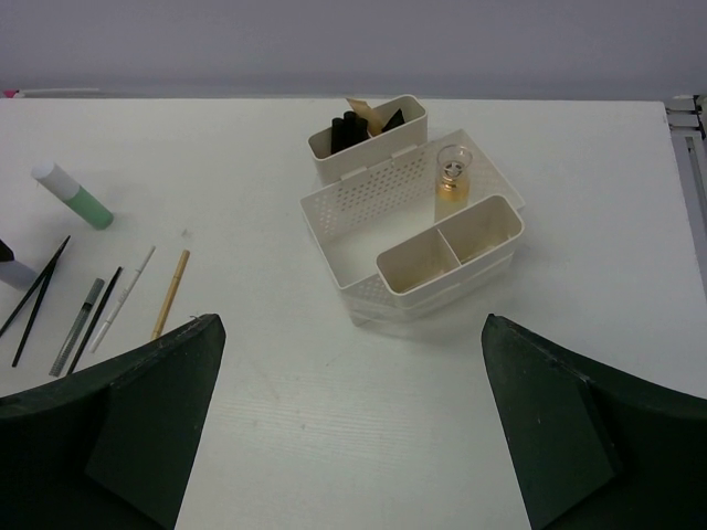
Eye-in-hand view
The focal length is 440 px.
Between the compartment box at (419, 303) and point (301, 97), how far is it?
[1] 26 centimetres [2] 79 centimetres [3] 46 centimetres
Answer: 3
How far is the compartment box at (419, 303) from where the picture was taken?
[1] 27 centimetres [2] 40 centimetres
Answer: 2
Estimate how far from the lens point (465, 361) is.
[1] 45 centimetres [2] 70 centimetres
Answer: 1
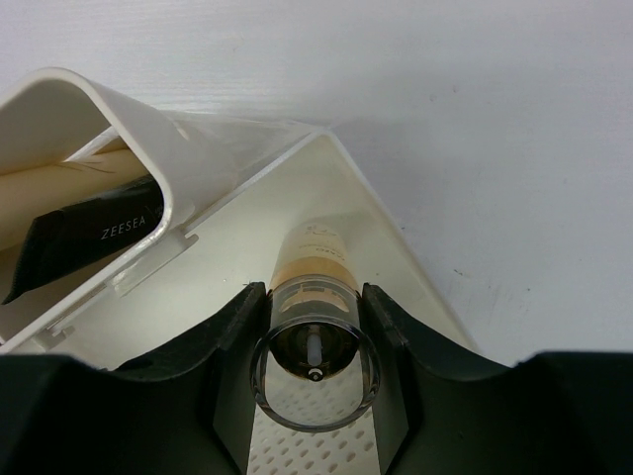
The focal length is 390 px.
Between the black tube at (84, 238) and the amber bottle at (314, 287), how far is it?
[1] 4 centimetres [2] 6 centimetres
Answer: 2
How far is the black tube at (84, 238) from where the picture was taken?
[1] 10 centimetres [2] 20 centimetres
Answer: 1
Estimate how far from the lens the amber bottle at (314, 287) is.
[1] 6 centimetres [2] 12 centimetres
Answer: 2
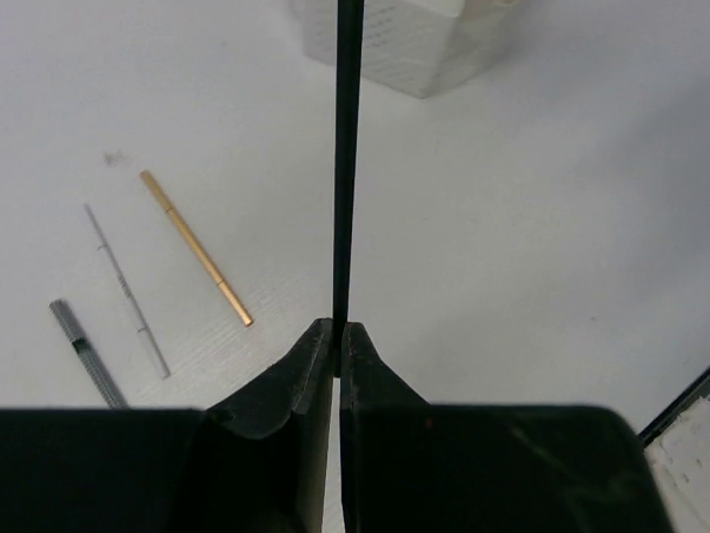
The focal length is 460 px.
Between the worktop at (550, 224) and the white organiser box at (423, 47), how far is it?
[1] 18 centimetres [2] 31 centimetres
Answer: 1
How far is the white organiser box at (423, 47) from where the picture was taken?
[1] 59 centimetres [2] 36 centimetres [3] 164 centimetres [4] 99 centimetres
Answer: 2
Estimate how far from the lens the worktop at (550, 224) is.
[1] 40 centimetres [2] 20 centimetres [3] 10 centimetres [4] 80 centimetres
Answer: 1
